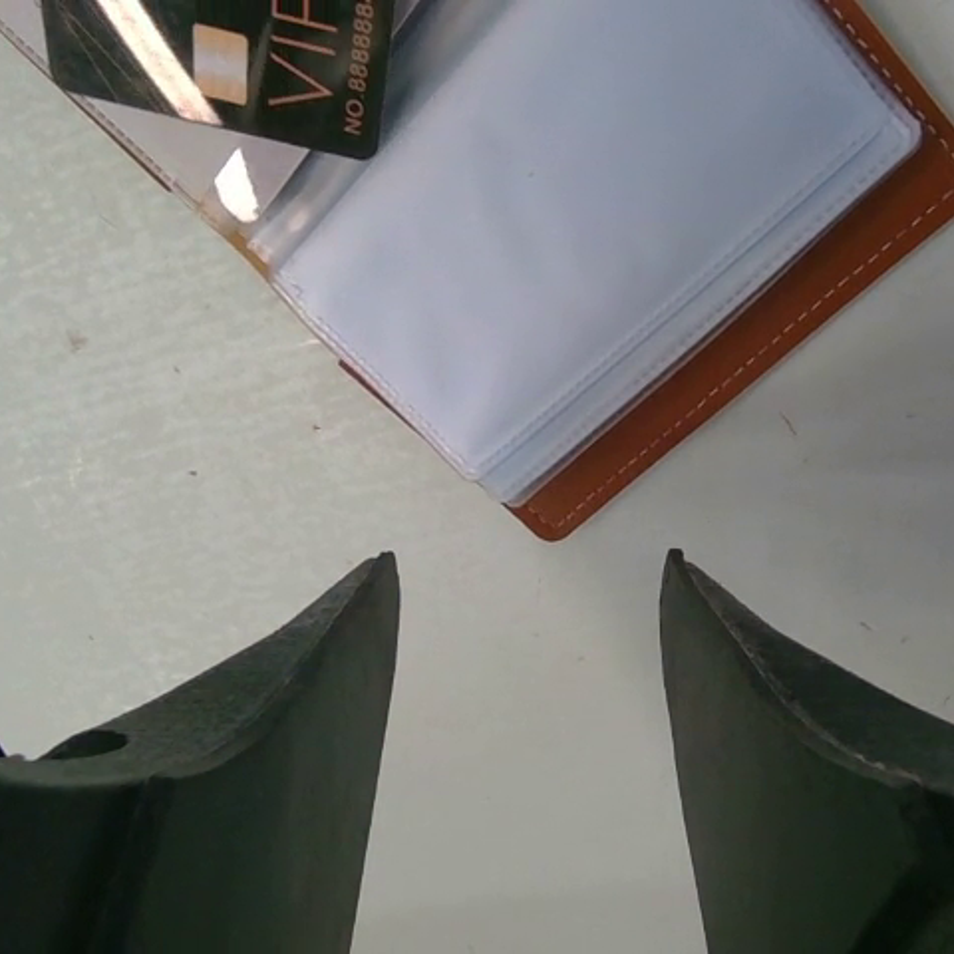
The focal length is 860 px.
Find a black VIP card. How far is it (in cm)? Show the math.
Pixel: (263, 68)
Endpoints: (54, 79), (384, 79)
Span in the image = 384 - 54 = 330 px
Actual span: about 5.4 cm
Distance = focal length * actual span / span in the image = 860 * 5.4 / 330 = 14.1 cm
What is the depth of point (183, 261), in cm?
17.0
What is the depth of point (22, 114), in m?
0.162
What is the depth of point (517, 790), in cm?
21.7
